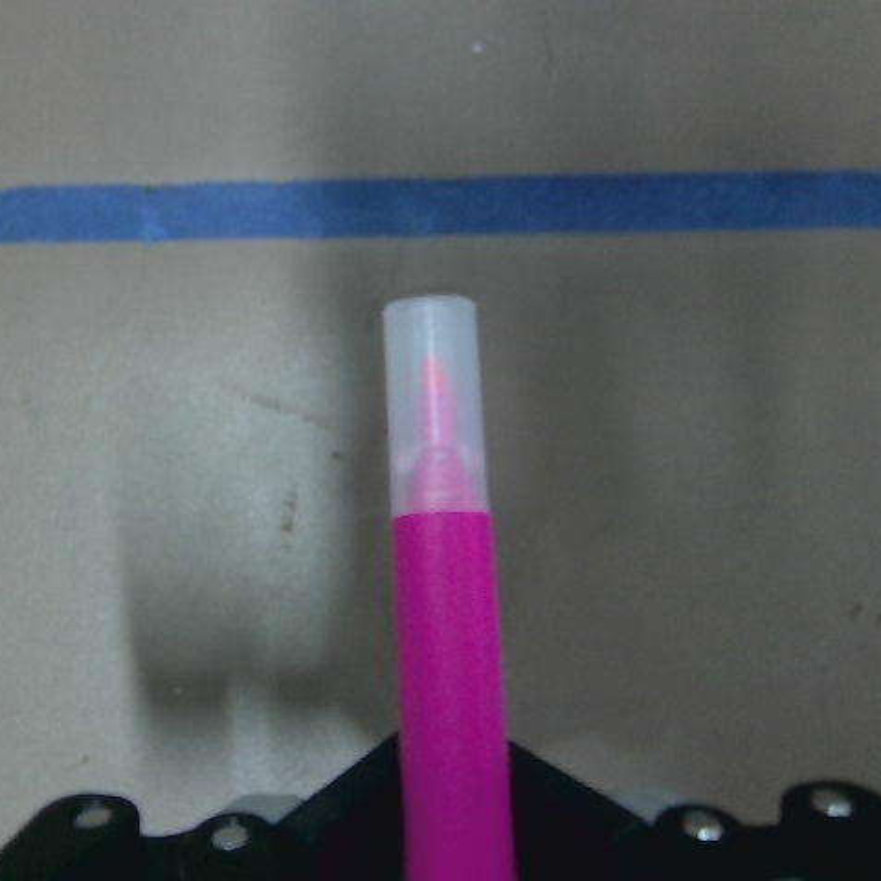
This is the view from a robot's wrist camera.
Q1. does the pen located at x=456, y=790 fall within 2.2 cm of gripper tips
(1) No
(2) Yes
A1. 1

